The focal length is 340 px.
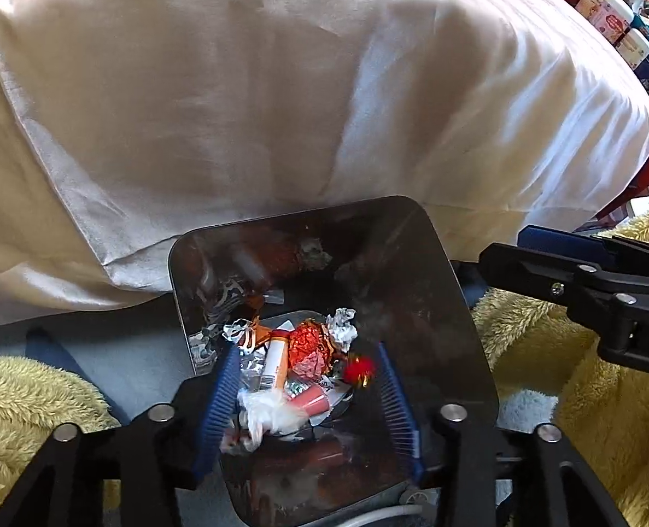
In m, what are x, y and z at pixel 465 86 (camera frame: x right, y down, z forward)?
(0.080, -0.099, 0.159)

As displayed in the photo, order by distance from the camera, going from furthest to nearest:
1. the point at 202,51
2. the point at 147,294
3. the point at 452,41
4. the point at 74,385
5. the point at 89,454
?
the point at 147,294 → the point at 74,385 → the point at 452,41 → the point at 202,51 → the point at 89,454

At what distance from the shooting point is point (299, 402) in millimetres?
363

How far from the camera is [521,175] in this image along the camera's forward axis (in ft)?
0.830

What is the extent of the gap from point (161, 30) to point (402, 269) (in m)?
0.256

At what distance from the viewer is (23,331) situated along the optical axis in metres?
0.309

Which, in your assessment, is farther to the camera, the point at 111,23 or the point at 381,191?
the point at 381,191

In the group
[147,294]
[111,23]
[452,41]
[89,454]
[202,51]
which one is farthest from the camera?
[147,294]

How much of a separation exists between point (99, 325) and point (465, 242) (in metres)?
0.452

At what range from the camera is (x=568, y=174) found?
0.269 metres

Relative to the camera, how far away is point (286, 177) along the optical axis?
20.0cm

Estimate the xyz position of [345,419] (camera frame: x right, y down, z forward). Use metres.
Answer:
(0.027, 0.190, 0.381)

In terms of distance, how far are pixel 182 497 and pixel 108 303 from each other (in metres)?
0.254

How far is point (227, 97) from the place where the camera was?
13.5 cm

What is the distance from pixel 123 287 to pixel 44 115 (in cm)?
16.4

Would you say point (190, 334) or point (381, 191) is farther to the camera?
point (381, 191)

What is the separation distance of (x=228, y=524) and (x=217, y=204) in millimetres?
377

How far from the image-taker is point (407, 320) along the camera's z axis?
304 millimetres

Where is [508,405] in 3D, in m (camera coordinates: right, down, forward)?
(0.312, 0.238, 0.469)

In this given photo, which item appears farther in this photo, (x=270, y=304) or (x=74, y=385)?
(x=270, y=304)

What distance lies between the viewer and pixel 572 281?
0.097 m

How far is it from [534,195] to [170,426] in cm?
34.7

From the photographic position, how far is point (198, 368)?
17.8cm
